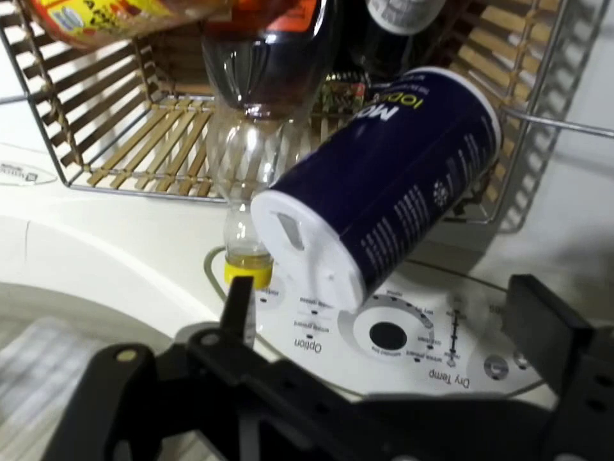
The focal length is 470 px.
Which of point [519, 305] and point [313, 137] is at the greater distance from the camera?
Probably point [313, 137].
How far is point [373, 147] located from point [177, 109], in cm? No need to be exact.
Somewhere around 22 centimeters.
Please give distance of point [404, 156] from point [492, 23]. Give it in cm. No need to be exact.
Roughly 14 centimeters in a straight line.
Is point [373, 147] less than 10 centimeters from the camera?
nope
